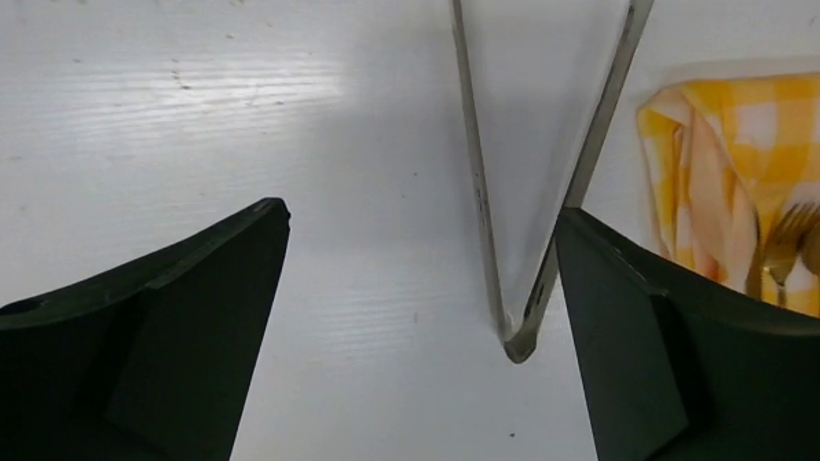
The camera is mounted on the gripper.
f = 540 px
Operator: Robot, how far are your fingertips from the yellow checked cloth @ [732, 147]? Say it as you would aloud.
Robot: twenty-two centimetres
Operator: How far forward until the jaws are level with the fork? Say it as you would aloud.
Robot: nine centimetres
Operator: Check: the fork lies to the left of the end effector? Return a boolean.
Robot: false
